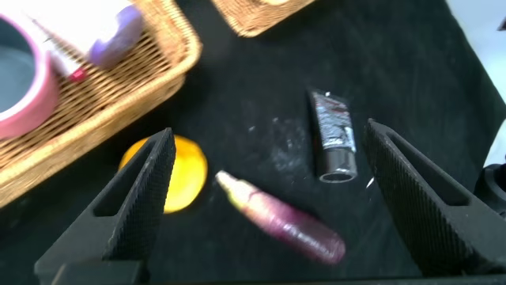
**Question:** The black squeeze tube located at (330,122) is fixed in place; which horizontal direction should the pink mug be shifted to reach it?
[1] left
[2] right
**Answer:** 2

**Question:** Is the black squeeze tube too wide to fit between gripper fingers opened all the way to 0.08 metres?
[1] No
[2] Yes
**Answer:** 1

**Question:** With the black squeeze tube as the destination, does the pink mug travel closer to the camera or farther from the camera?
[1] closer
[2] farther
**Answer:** 2

